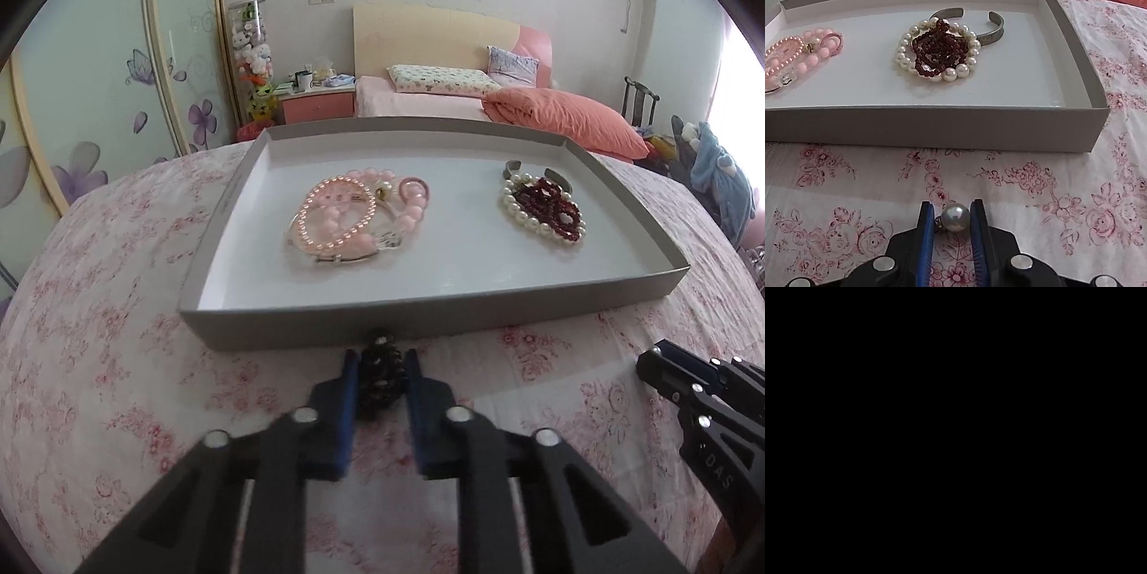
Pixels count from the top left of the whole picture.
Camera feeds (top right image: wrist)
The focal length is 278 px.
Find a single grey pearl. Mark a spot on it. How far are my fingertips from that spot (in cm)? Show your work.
Where the fingertips would meet: at (954, 217), depth ≈ 12.9 cm
Single grey pearl: at (955, 218), depth ≈ 11.7 cm
Forward = object depth - fingertip depth = 11.7 - 12.9 = -1.2 cm
Right of the fingertips ≈ 0.0 cm
Down from the fingertips ≈ -0.3 cm
Straight-line distance = sqrt(forward^2 + right^2 + down^2) = sqrt((-1.2)^2 + 0.0^2 + (-0.3)^2) = 1.2 cm
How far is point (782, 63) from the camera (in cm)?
20.5
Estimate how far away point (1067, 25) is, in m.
0.185
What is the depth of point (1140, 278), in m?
0.097
